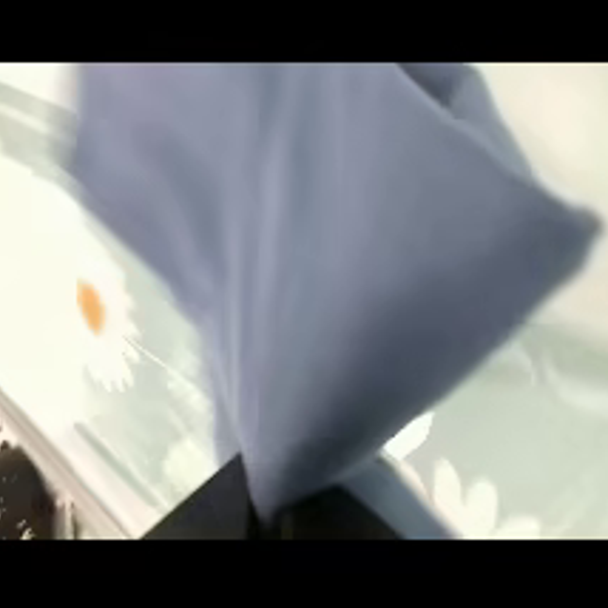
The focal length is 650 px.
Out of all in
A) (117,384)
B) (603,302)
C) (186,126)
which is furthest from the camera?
(117,384)

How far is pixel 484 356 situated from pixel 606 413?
0.151 ft

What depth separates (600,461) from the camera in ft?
0.747

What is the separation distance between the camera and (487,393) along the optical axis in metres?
0.254

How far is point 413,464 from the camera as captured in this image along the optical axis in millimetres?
292

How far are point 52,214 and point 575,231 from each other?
15.86 inches

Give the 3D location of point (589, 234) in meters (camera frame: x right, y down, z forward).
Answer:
(0.089, -0.021, 0.211)

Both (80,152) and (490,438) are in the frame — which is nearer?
(490,438)

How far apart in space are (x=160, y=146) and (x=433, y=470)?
0.228 meters

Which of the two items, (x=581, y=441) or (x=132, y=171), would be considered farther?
(x=132, y=171)

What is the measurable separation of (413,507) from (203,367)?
0.532ft

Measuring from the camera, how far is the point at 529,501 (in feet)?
0.829

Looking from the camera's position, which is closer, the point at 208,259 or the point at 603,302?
the point at 603,302

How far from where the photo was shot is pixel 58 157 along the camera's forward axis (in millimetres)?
463

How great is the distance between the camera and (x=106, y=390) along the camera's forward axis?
1.693 ft

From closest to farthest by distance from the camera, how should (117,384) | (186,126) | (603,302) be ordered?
1. (603,302)
2. (186,126)
3. (117,384)

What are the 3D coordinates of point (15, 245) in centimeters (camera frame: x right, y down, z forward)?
(-25.9, -5.3, 57.3)

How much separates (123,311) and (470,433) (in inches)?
10.96

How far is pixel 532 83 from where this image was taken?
210mm

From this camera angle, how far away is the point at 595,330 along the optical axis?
217mm

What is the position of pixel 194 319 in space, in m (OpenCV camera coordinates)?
(-0.066, 0.009, 0.391)

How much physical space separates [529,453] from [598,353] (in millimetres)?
50

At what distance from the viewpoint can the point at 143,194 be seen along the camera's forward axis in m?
0.396
